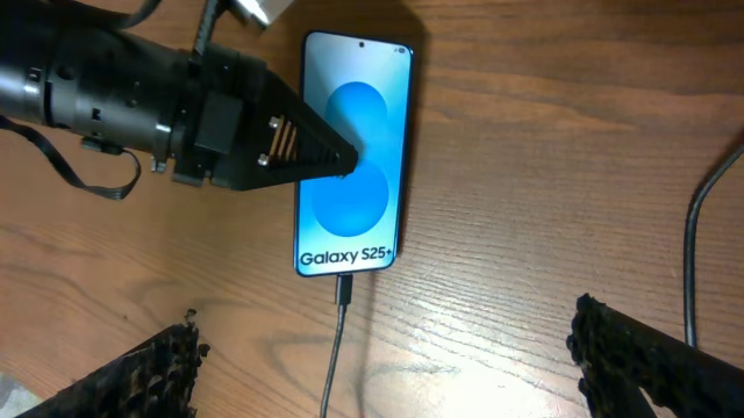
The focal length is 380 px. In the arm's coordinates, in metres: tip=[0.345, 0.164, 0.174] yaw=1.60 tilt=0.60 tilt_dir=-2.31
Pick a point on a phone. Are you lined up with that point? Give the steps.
Phone: at (355, 88)
Where the gripper would land if it went straight down: (487, 251)
Gap right in the image ≈ -0.078 m
Gap up in the image ≈ 0.109 m
Image right, in the arm's axes = (cos(yaw), sin(yaw)) = (cos(1.60), sin(1.60)) = (-0.029, 1.000)
Image up, in the arm's axes = (-sin(yaw), cos(yaw)) = (-1.000, -0.029)
Move = gap right × image right + gap up × image up = -0.078 × (-0.029, 1.000) + 0.109 × (-1.000, -0.029) = (-0.107, -0.081) m
Goal = tip + move = (0.345, 0.164) + (-0.107, -0.081) = (0.238, 0.083) m
Distance to move = √((-0.107)² + (-0.081)²) = 0.134 m
Lined up (within 0.02 m)? 0.134 ≥ 0.02, so no
